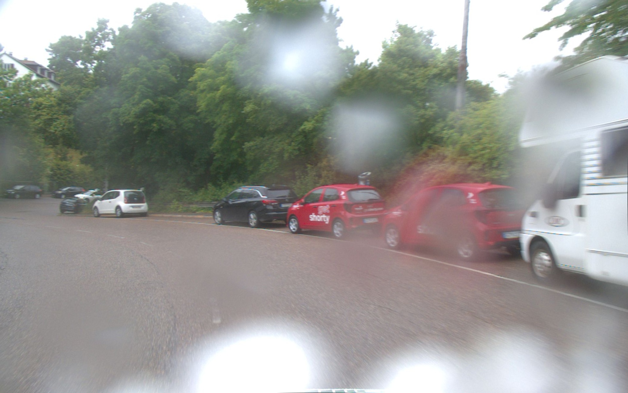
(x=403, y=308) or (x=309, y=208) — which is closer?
(x=403, y=308)

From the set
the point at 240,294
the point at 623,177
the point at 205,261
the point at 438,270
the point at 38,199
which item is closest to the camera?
the point at 623,177

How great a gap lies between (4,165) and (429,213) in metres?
68.7

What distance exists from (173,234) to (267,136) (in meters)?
9.65

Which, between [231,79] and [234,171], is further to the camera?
[234,171]

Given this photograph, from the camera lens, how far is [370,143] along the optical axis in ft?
67.7

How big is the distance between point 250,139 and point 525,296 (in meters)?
26.2

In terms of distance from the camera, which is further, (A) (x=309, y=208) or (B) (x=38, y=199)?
(B) (x=38, y=199)

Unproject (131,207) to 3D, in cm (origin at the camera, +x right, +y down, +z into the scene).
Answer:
(-1013, 73, 2847)

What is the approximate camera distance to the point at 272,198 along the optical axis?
19.0m

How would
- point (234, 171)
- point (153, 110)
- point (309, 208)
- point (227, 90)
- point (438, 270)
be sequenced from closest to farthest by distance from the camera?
point (438, 270)
point (309, 208)
point (227, 90)
point (153, 110)
point (234, 171)

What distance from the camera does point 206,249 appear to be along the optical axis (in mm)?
13693

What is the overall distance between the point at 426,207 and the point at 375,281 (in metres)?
3.39

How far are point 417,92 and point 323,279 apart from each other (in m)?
11.8

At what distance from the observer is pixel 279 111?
27986mm

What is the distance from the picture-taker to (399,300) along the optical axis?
289 inches

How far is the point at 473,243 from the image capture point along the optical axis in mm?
10368

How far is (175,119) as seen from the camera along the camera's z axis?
34.9m

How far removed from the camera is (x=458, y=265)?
32.7 feet

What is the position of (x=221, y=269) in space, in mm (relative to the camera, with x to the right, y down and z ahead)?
(-1901, 1407, 10330)

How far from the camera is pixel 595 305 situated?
6675 millimetres

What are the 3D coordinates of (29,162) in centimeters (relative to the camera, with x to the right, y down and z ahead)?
(-3649, -374, 6667)

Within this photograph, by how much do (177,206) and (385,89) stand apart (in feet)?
54.3
